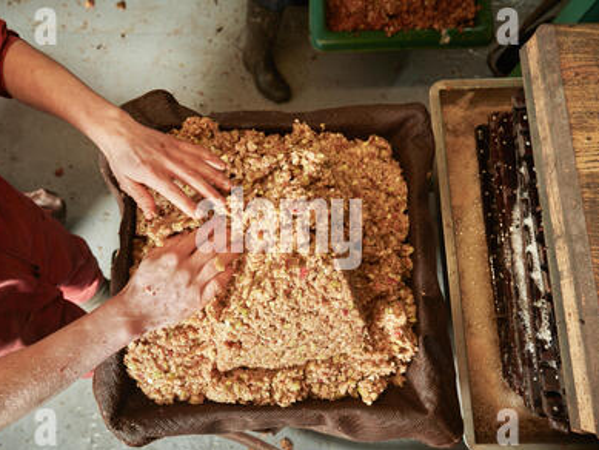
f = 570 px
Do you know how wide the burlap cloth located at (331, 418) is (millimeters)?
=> approximately 544 millimeters
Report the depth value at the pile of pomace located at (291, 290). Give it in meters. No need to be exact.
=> approximately 0.70 meters
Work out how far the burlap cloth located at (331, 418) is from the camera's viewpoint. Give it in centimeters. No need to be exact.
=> approximately 75 centimeters
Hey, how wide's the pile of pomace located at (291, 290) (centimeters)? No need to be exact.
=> approximately 40 centimeters
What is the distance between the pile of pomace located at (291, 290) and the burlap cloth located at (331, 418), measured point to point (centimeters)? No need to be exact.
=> approximately 19 centimeters
